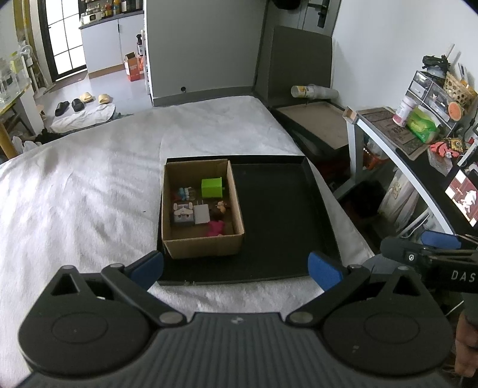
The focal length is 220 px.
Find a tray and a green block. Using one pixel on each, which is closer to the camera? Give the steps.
Tray: pixel (283, 208), depth ≈ 55.3 cm
Green block: pixel (211, 187), depth ≈ 50.2 cm
Compare the depths: 50.2 < 55.3
Closer: green block
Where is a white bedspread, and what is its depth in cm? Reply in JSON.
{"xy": [80, 198], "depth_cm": 50.9}
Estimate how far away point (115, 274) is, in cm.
7.8
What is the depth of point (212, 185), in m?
0.502
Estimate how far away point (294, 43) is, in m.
0.852
